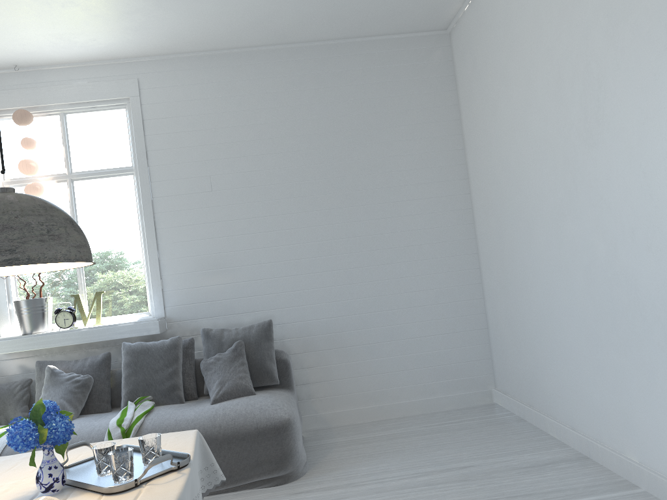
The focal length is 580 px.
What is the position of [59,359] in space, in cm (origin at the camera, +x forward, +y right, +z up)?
(531, -252, -91)

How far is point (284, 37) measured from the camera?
17.7ft

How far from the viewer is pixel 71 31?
188 inches

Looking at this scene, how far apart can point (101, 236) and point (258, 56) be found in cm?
227

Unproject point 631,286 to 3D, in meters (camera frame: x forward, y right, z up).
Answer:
(3.19, 1.65, -0.15)

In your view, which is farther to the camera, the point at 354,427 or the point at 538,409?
the point at 354,427

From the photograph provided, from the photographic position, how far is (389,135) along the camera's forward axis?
5632 millimetres

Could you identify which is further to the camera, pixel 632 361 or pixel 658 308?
pixel 632 361

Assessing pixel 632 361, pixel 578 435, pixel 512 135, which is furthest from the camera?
pixel 512 135

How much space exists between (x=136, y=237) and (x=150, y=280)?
1.45 ft

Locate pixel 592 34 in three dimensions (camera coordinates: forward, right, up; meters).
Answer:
(3.28, 1.47, 1.28)

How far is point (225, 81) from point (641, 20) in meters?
3.75

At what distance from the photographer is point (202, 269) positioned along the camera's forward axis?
214 inches

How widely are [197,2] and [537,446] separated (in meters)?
4.25

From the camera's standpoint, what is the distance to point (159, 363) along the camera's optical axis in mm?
4768

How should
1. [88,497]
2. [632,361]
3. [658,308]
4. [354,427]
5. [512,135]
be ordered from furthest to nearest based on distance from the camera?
[354,427], [512,135], [632,361], [658,308], [88,497]

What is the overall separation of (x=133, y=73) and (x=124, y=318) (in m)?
2.31

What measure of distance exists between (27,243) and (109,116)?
12.5ft

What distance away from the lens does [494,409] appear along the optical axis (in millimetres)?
5339

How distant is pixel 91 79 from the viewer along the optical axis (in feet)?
17.8

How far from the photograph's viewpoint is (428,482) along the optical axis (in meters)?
3.77

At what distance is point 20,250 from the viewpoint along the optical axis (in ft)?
6.68

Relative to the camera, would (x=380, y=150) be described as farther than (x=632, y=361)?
Yes
